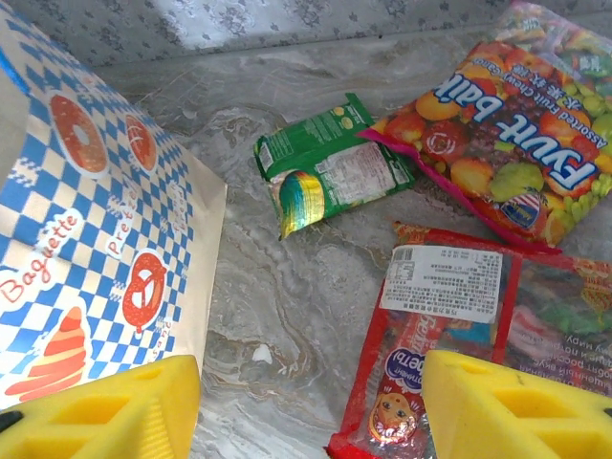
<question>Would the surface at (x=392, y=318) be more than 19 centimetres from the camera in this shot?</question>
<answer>yes</answer>
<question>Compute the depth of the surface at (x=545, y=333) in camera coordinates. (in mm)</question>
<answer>269 millimetres</answer>
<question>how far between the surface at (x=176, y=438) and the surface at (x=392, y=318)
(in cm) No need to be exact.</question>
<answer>27 centimetres</answer>
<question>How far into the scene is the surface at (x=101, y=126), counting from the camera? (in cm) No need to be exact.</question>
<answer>23 centimetres</answer>
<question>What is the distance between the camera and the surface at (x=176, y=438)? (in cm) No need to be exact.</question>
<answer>8 centimetres</answer>
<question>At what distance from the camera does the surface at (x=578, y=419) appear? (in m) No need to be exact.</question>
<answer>0.06 metres</answer>
